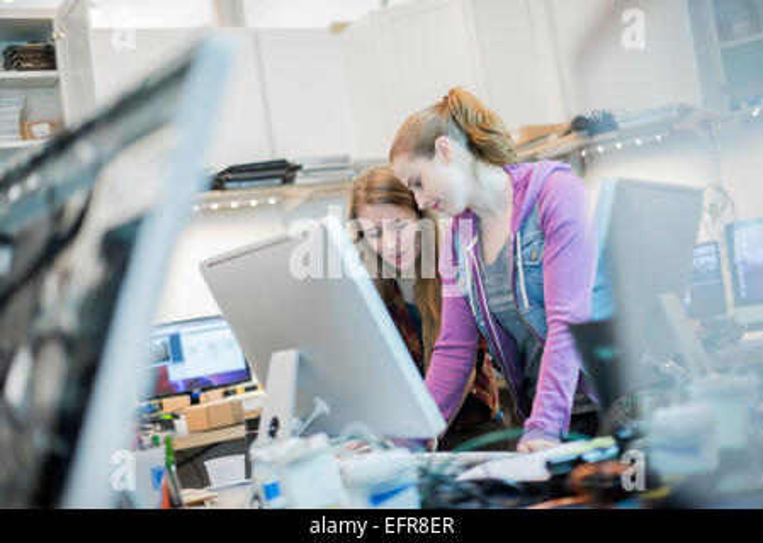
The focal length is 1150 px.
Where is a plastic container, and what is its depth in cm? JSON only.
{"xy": [383, 481], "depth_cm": 211.7}
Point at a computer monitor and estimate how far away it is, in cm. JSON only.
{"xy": [320, 335], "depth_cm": 250.2}
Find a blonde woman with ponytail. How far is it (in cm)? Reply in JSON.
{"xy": [505, 265], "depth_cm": 294.8}
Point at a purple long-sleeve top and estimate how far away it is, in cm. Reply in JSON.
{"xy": [558, 297], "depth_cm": 275.1}
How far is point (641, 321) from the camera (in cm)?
220.4
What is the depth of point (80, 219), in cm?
168.3
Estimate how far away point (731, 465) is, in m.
1.984
